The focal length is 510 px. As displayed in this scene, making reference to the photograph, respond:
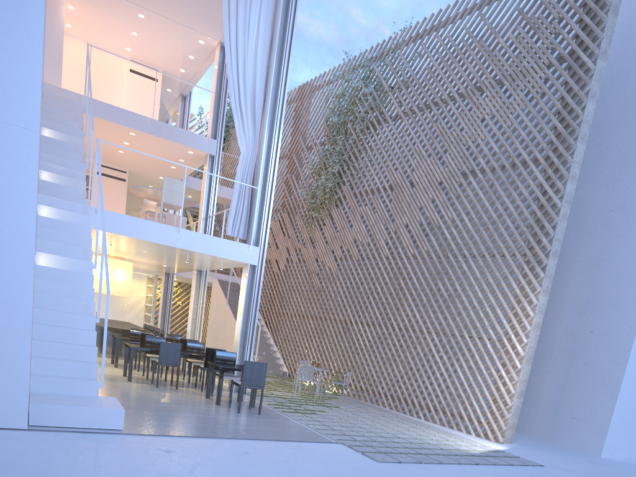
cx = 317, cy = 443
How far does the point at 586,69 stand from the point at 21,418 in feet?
16.0

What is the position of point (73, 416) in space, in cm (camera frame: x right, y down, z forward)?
(-131, -15, 274)

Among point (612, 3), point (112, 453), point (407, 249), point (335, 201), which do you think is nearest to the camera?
point (112, 453)

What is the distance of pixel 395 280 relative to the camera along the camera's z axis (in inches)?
226

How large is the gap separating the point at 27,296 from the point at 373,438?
7.85 feet

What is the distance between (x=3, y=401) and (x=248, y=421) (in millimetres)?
1600

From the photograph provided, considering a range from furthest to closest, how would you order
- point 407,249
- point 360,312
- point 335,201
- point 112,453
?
point 335,201
point 360,312
point 407,249
point 112,453

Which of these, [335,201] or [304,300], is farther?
[304,300]

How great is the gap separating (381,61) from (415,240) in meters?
2.39

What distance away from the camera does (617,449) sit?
4949 millimetres

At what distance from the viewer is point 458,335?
198 inches

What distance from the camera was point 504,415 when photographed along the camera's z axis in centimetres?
470

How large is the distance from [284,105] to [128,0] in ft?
8.00

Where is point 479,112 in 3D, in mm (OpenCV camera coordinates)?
(1527, -3145, 4843)

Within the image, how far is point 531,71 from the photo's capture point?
4401mm

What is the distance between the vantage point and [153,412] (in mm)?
3494

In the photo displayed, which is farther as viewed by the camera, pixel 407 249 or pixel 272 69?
pixel 407 249

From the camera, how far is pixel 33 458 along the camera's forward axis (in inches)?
86.8

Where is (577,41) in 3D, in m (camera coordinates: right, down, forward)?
(2.10, -3.26, 4.14)

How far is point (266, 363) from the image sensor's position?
399 centimetres

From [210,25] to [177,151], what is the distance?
1302mm

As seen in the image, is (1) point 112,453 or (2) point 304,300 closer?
(1) point 112,453

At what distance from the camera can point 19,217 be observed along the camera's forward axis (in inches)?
92.6
